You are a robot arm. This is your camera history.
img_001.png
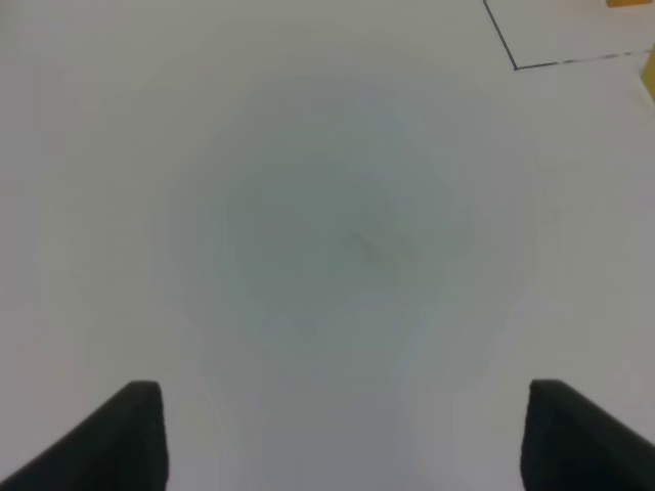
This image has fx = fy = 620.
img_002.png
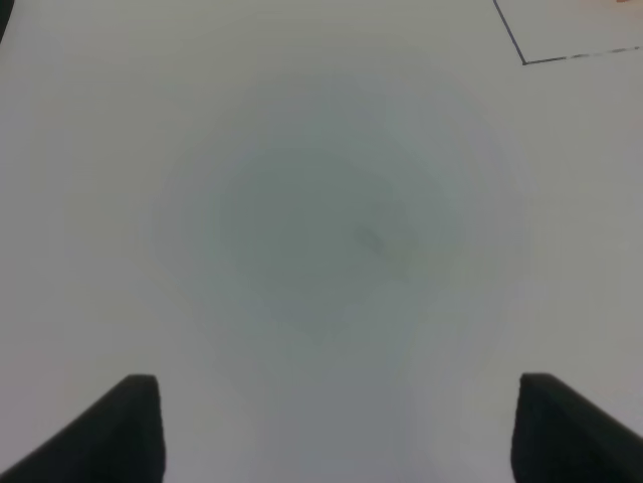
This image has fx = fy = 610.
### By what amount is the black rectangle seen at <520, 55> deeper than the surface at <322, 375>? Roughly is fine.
6 inches

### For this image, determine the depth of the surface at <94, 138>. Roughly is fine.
20 inches

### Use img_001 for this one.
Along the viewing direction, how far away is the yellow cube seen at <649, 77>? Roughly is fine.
19 inches

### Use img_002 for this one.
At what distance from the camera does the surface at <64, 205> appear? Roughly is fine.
18 inches

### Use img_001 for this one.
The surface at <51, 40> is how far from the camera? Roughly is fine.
23 inches

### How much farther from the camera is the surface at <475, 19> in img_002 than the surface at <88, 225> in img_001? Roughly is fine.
4 inches

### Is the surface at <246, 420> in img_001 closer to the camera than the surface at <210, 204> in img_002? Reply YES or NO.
YES

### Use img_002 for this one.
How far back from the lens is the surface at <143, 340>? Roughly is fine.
16 inches

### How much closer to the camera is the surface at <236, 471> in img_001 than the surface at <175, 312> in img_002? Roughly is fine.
2 inches

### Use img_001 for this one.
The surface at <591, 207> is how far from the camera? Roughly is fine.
17 inches

